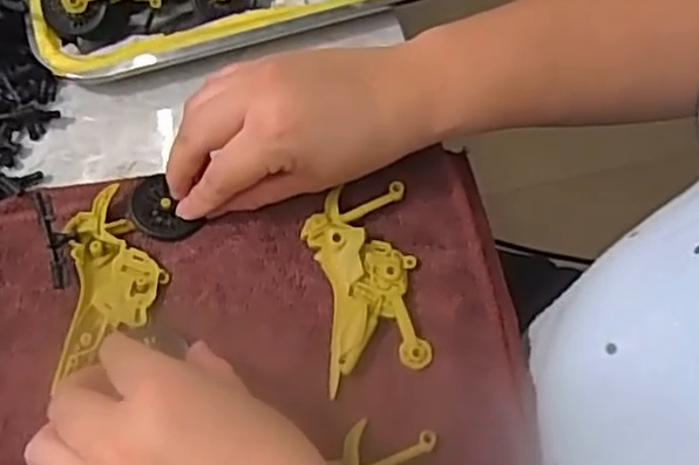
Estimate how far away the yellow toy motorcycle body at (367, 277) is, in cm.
36.6
